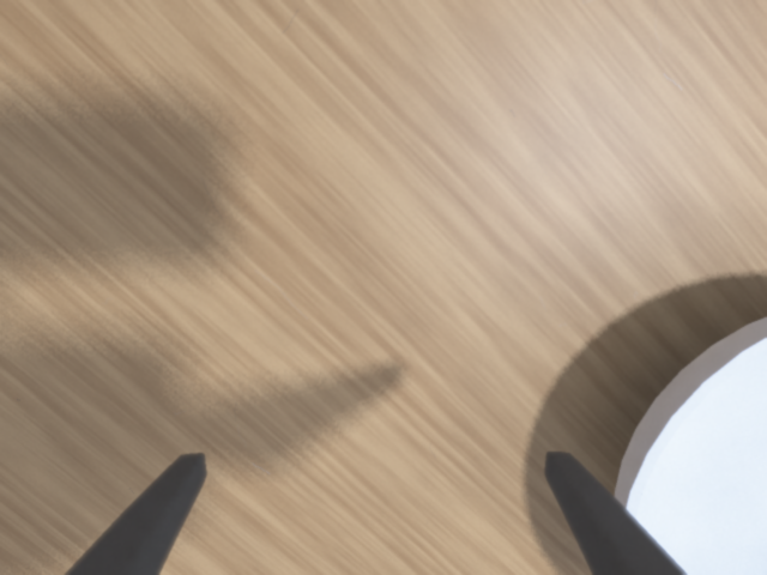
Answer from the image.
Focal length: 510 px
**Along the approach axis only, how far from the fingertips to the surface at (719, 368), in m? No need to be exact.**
0.03 m

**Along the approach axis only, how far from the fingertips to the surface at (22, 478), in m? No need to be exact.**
0.06 m

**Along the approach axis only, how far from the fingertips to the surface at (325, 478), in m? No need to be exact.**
0.06 m

